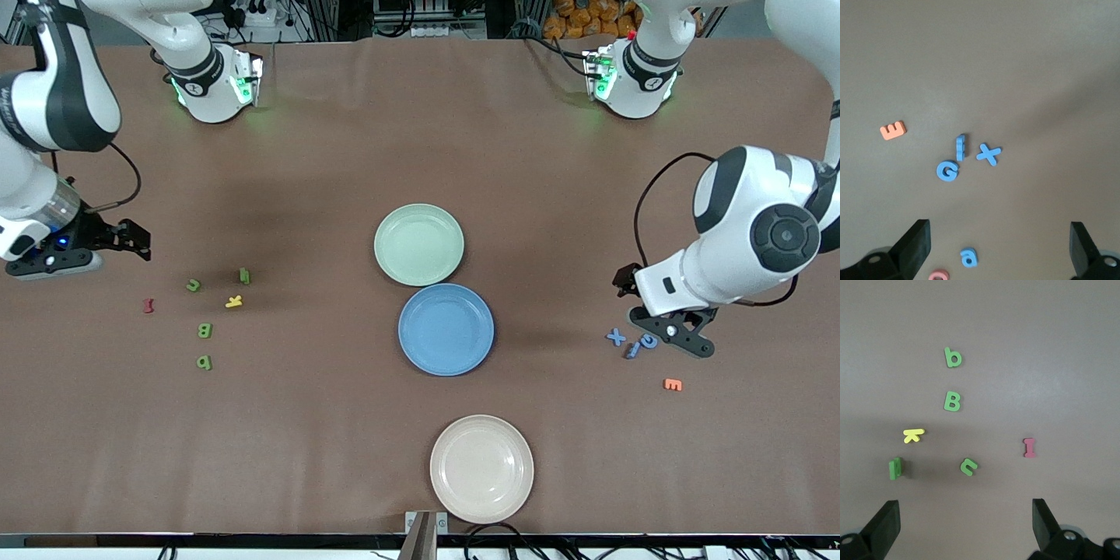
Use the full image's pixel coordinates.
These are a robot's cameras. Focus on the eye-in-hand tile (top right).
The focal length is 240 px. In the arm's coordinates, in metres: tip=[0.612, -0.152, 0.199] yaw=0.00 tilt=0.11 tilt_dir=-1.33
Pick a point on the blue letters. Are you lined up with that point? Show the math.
Blue letters: at (946, 172)
Where the gripper would land: (1004, 158)
Offset right in the picture ≈ -0.089 m
Offset up in the picture ≈ -0.018 m
Picture right, in the arm's axes = (cos(yaw), sin(yaw)) = (cos(0.00), sin(0.00)) = (1.000, 0.000)
Picture up, in the arm's axes = (-sin(yaw), cos(yaw)) = (0.000, 1.000)
Move = offset right × picture right + offset up × picture up = -0.089 × (1.000, 0.000) + (-0.018) × (0.000, 1.000) = (-0.089, -0.018) m
Target = tip + move = (0.612, -0.152) + (-0.089, -0.018) = (0.523, -0.170) m
Distance to move = √((-0.089)² + (-0.018)²) = 0.091 m
Lined up (within 0.02 m)? 0.091 ≥ 0.02, so no
